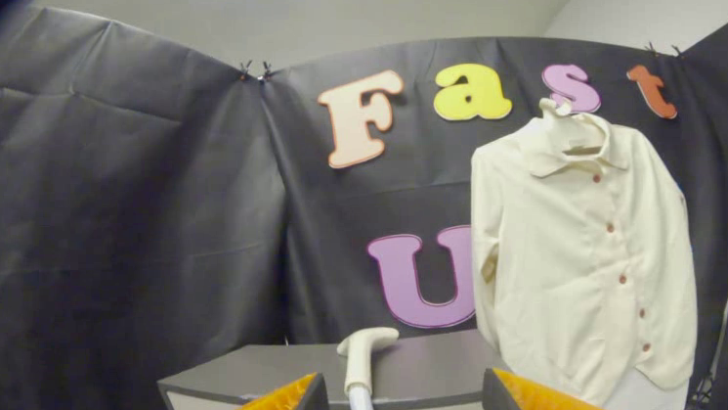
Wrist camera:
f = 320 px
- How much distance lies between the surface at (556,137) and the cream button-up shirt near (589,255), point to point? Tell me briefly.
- Roughly 24.3 cm.
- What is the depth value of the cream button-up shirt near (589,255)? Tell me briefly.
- Roughly 41.2 cm from the viewpoint.
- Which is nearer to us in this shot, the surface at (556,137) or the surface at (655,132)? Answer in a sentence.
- It looks like the surface at (556,137) is nearer.
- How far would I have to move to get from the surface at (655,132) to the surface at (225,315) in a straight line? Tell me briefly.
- Approximately 148.6 cm.
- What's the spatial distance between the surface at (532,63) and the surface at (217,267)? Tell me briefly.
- About 120.7 cm, straight-line.
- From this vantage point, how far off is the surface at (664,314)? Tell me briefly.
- 33.5 cm, roughly.
